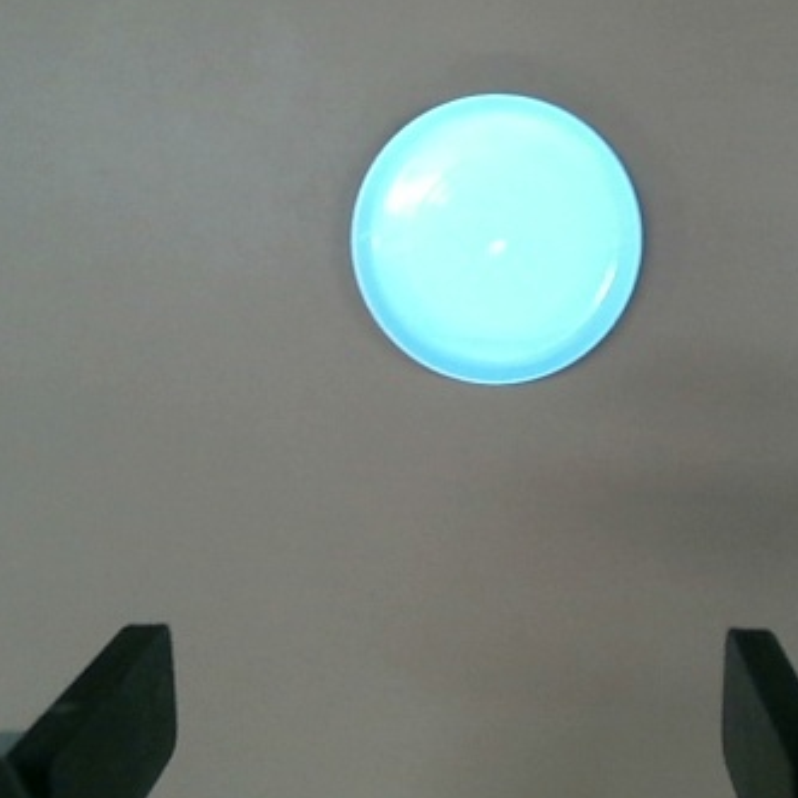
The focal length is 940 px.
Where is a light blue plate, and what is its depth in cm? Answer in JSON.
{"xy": [495, 244], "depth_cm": 61.3}
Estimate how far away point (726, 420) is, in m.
0.629
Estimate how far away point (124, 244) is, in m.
0.622
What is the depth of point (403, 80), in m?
0.612
